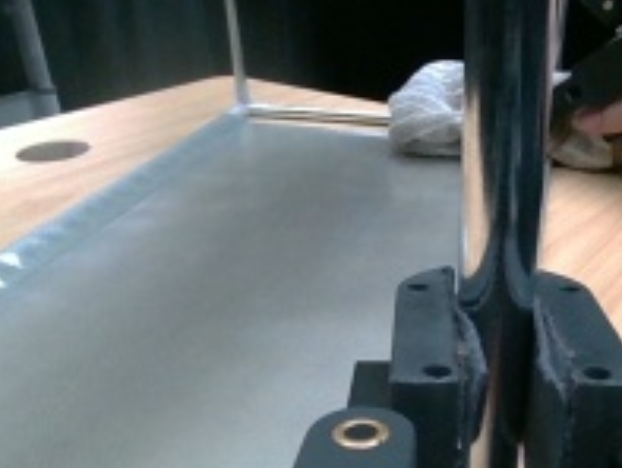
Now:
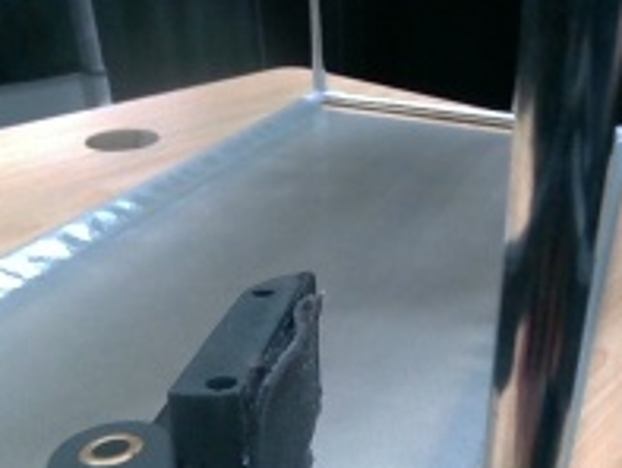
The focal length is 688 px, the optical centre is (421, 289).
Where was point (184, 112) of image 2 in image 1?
[115, 124]
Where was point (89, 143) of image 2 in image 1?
[21, 156]
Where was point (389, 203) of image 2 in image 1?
[308, 199]
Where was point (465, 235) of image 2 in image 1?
[377, 225]
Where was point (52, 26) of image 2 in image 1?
out of view
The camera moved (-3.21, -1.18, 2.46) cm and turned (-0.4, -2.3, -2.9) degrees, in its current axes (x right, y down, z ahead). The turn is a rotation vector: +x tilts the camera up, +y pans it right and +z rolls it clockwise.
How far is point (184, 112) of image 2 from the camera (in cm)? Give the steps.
Match in image 1: (115, 124)
Lens distortion: small
Without the rotation = (115, 124) rotated by (0.4, 2.3, 2.9) degrees = (156, 107)
Parallax in x = 156 - 184 = -28 px
Pixels from centre = 156 - 421 = -265 px
Depth = (focal length * move right - pixels from centre * move ahead) / parallax = (688 * (-3.21) - (-265) * 2.46) / (-28) = (-2208.48 - (-651.9)) / (-28) = -1556.58 / (-28) = 55.6 cm
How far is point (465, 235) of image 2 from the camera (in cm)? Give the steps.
Match in image 1: (377, 225)
Lens distortion: small
Without the rotation = (377, 225) rotated by (0.4, 2.3, 2.9) degrees = (408, 219)
Parallax in x = 408 - 465 = -57 px
Pixels from centre = 408 - 421 = -13 px
Depth = (focal length * move right - pixels from centre * move ahead) / parallax = (688 * (-3.21) - (-13) * 2.46) / (-57) = (-2208.48 - (-31.98)) / (-57) = -2176.5 / (-57) = 38.2 cm
